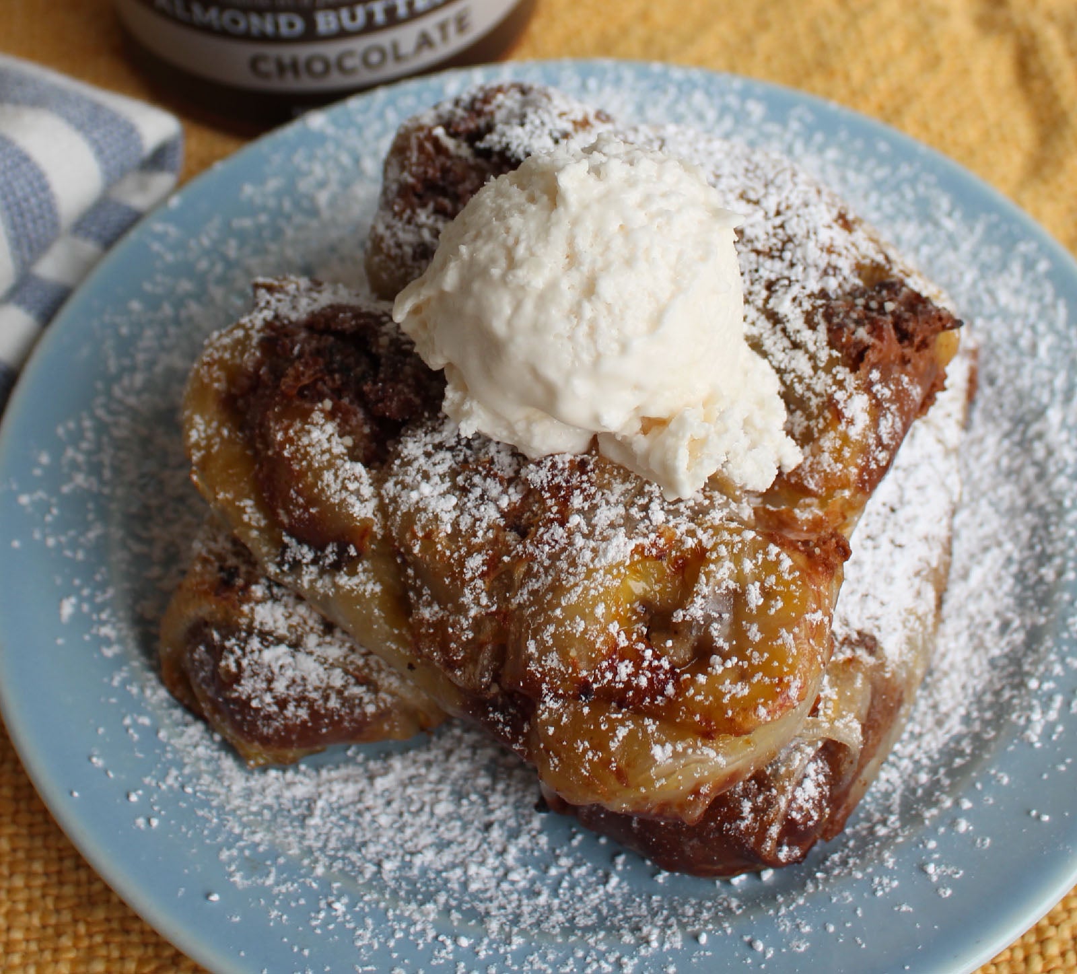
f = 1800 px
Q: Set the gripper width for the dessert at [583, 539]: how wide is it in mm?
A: It measures about 131 mm.
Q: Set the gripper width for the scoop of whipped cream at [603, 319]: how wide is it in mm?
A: It measures about 66 mm.
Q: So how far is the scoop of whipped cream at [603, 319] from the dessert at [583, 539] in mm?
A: I get 37 mm.
